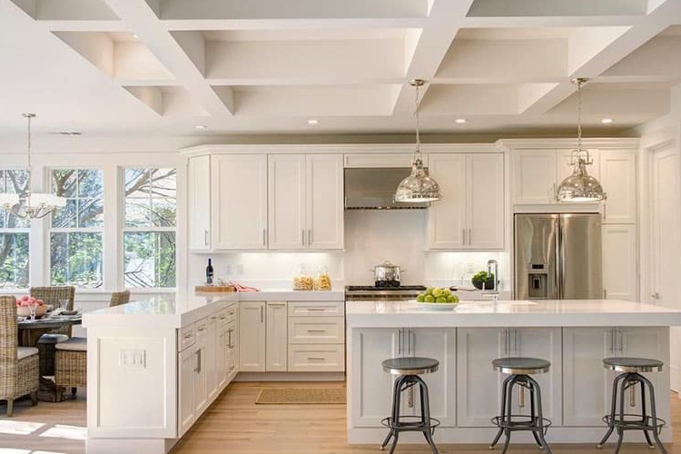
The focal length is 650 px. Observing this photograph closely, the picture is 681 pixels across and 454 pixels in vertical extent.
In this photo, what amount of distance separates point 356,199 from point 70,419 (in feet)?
11.5

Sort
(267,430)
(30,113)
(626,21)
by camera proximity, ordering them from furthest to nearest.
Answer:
(30,113) → (267,430) → (626,21)

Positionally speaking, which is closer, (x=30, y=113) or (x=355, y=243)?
(x=30, y=113)

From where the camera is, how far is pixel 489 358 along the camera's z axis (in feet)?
14.9

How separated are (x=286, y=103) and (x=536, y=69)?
238 centimetres

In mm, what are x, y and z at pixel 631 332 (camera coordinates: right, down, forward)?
(2029, 738, 4546)

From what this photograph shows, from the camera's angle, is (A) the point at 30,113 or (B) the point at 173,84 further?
(A) the point at 30,113

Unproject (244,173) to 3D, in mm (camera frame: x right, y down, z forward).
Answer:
(-1049, -581, 7146)

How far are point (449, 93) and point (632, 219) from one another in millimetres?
2486

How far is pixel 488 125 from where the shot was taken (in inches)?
276

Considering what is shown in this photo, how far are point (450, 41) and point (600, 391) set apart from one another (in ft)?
8.54

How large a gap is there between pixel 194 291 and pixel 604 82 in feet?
14.7

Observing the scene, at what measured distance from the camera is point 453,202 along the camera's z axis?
23.4ft

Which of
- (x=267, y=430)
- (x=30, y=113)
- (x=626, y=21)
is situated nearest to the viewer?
(x=626, y=21)

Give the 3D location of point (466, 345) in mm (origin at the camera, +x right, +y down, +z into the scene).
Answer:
(876, 826, 4534)

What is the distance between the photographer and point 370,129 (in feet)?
23.6

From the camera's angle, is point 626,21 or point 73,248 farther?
point 73,248

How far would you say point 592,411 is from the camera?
452cm

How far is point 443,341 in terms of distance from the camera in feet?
14.9

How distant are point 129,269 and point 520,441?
4.98 m

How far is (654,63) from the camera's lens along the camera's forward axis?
4895mm

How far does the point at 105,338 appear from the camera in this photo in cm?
420

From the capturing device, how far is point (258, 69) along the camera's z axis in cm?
488
